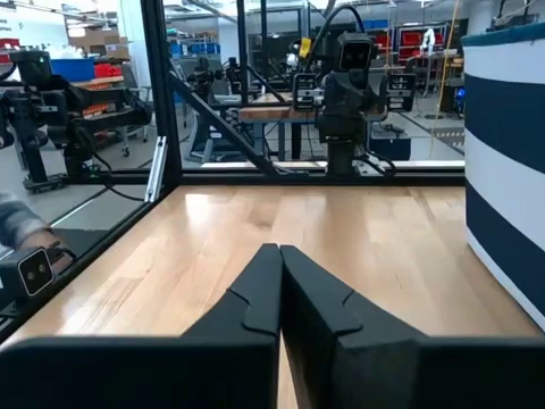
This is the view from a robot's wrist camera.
The surface at (203, 276) sits 45.0 centimetres from the camera.
Checking the surface at (275, 269) against the surface at (208, 249), the farther from the camera turns out to be the surface at (208, 249).
Between the surface at (207, 273) and the surface at (159, 190), the object deeper in the scene is the surface at (159, 190).
